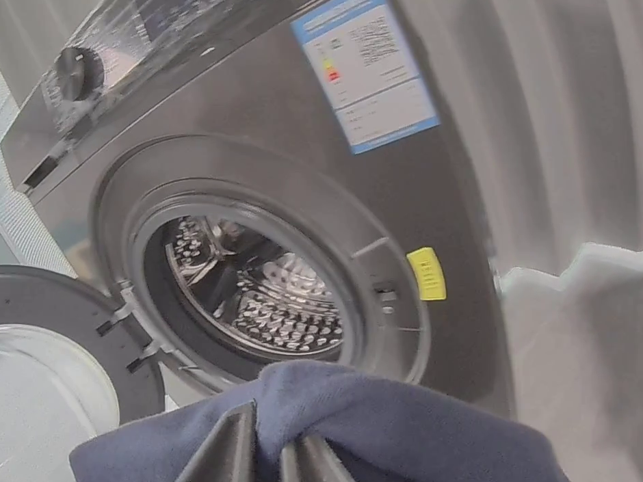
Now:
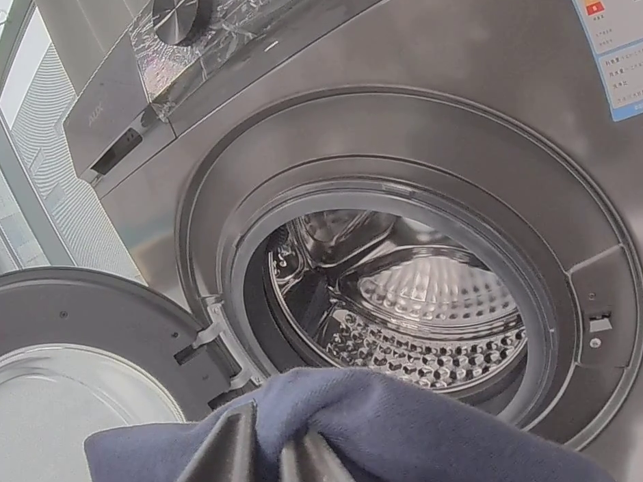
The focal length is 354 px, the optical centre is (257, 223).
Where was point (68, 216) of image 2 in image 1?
[11, 214]
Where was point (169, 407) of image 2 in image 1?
[98, 372]
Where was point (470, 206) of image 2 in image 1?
[276, 212]
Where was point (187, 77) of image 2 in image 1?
[84, 122]
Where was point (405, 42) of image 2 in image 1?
[215, 104]
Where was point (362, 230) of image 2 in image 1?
hidden
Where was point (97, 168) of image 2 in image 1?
[28, 183]
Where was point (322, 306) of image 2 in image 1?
[230, 288]
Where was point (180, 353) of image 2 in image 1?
[101, 328]
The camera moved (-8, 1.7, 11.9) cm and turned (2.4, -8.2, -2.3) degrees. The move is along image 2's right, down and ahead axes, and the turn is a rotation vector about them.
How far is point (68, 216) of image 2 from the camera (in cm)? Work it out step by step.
Match in image 1: (11, 214)
Lens distortion: too large to triangulate
Estimated depth: about 241.4 cm
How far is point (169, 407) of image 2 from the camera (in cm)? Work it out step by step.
Match in image 1: (98, 372)
Lens distortion: too large to triangulate
Estimated depth: about 40.3 cm
